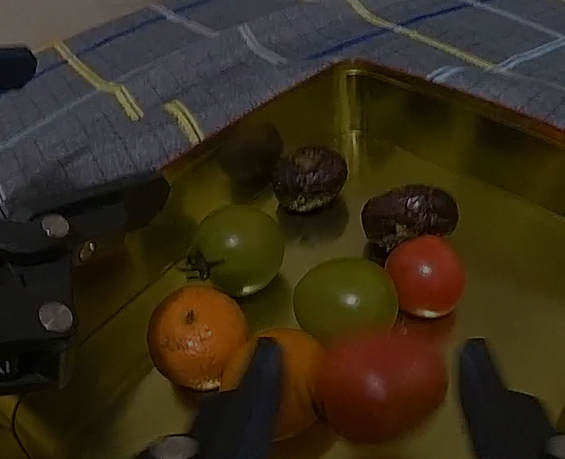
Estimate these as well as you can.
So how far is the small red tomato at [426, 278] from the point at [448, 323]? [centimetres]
2.6
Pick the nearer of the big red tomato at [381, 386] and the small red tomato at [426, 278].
big red tomato
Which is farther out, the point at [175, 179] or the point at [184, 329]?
point at [175, 179]
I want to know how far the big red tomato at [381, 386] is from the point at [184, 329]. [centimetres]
8.5
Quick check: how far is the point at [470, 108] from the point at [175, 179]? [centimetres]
13.7
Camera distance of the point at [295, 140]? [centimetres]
25.2
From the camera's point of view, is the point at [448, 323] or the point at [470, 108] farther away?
point at [470, 108]
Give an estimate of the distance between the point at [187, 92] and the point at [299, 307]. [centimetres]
22.4
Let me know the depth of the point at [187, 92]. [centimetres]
34.5
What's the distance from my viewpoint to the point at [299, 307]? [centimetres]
17.4
